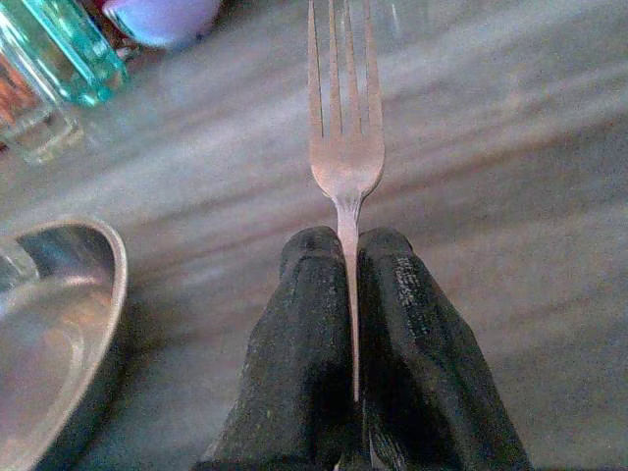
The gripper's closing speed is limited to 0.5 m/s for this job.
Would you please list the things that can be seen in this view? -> In view are a fork between two black gripper fingers, a metal dish, a teal translucent object, a clear glass-like object with orange-brown contents, and a rounded purple object, all on or above a streaked grey-brown surface.
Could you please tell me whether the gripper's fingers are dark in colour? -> Yes, the gripper's fingers are black.
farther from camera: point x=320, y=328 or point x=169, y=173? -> Point x=169, y=173 is further.
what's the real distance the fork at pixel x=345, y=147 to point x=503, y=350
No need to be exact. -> It comes to 7 centimeters.
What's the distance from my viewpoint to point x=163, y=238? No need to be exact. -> The camera is 20 centimeters from point x=163, y=238.
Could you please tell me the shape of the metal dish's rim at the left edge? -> Curved and rounded
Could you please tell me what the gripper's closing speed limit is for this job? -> 0.5 m/s
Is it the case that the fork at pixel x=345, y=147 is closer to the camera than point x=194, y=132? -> yes
